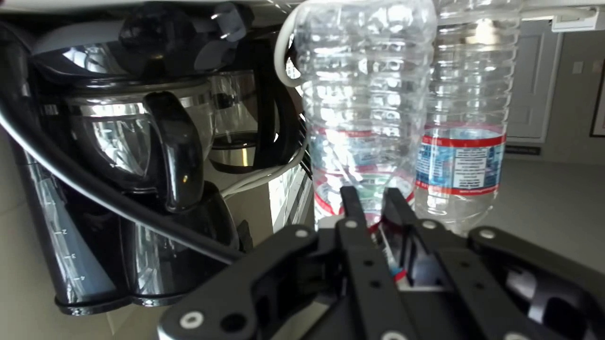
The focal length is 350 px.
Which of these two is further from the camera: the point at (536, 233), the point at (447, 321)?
the point at (536, 233)
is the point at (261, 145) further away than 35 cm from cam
yes
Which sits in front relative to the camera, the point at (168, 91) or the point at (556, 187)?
the point at (168, 91)
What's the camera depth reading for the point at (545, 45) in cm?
336.7 cm
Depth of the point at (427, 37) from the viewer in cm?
15.0 cm
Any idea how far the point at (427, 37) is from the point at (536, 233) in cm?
304.4 cm
